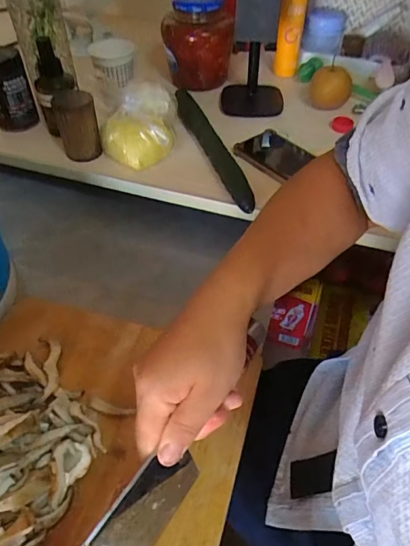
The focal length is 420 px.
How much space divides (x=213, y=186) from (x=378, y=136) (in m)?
0.290

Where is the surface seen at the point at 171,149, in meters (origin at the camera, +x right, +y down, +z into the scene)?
(-0.049, -0.184, 0.634)

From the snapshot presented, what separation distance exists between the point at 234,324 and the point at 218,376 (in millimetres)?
34

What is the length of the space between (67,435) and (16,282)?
241 millimetres

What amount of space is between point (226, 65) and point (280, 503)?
0.700 meters

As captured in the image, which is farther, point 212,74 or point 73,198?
point 212,74

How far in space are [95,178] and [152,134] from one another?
10.4 cm

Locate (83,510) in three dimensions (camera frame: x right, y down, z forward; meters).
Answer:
(-0.100, 0.197, 0.354)

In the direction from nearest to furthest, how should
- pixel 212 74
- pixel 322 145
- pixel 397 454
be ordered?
pixel 397 454 < pixel 212 74 < pixel 322 145

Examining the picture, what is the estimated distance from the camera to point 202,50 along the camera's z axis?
71.2 cm

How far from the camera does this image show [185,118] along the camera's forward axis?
665 millimetres

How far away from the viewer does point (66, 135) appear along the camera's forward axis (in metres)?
0.622

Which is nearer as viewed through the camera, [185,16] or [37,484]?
[37,484]

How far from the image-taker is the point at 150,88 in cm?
62.4

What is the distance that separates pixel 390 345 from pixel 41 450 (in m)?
0.301

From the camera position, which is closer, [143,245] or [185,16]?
[143,245]

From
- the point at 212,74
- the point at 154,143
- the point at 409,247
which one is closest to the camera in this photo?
the point at 409,247

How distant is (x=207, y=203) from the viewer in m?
0.563

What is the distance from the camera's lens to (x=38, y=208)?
25.78 inches

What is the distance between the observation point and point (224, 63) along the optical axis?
755mm

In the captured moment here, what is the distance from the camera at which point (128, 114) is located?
0.590 m

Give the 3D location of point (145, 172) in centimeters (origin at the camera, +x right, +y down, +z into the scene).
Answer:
(-8.3, -14.0, 59.5)

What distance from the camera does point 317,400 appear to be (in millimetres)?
425
